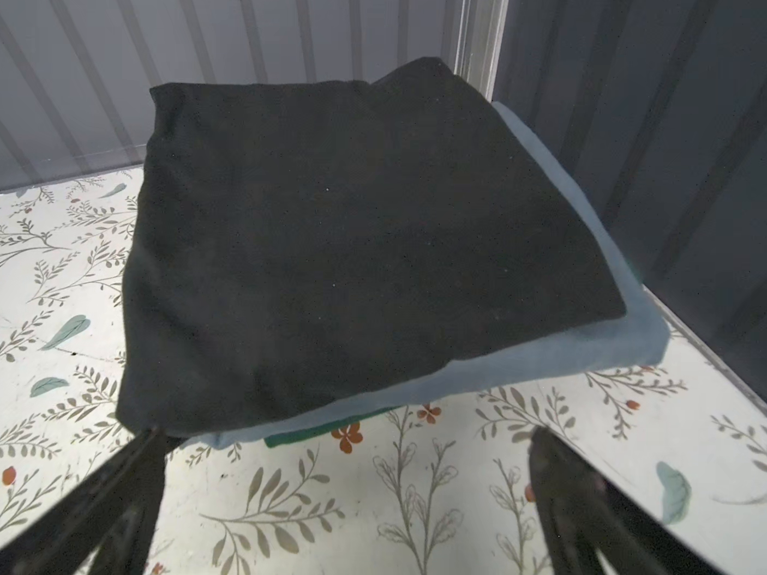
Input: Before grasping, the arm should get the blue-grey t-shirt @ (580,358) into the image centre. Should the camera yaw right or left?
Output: right
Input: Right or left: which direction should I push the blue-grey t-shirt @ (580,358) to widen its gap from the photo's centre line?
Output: right
